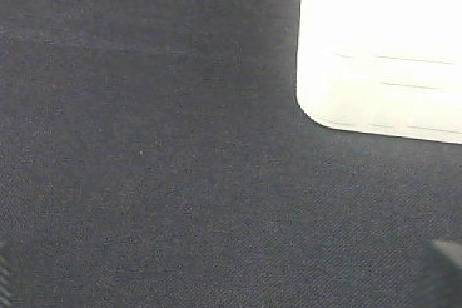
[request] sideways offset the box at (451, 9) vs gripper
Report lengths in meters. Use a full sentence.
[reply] The left/right displacement of the box at (451, 9) relative to the tool tip is 0.13 meters right.
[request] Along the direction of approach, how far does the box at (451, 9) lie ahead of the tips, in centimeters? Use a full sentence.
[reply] In the pointing direction, the distance still to close between the jaws and the box at (451, 9) is 23 centimeters.
